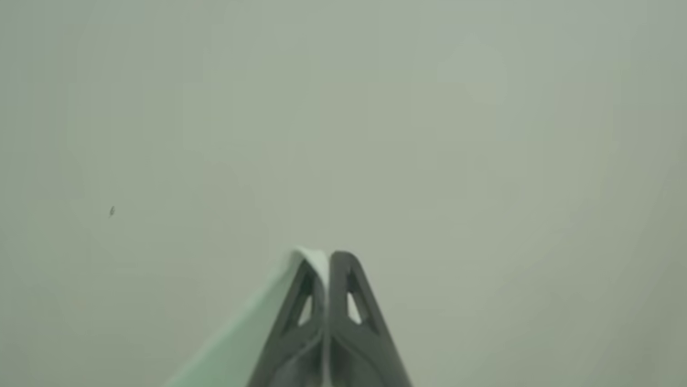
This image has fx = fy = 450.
which one closer to camera, point (559, 53) or point (196, 142)?
[1] point (559, 53)
[2] point (196, 142)

[2] point (196, 142)

Judging by depth only, is point (111, 134) nearer to the viewer than point (311, 130)?
[1] Yes
[2] No

[1] Yes

Camera distance of point (540, 95)?
[1] 110.7 centimeters
[2] 59.7 centimeters

[2] 59.7 centimeters

Distance from point (111, 134) to point (559, 53)?
[1] 141.6 centimeters
[2] 54.0 centimeters
[3] 87.4 centimeters

[2] 54.0 centimeters

Does point (258, 17) sit beyond the 19 centimeters mark from the camera?
[1] No
[2] Yes

[2] Yes

How far from the camera would you say point (335, 101) is?
[1] 19.9 centimeters
[2] 31.4 centimeters
[3] 49.7 centimeters
[4] 12.6 centimeters

[3] 49.7 centimeters

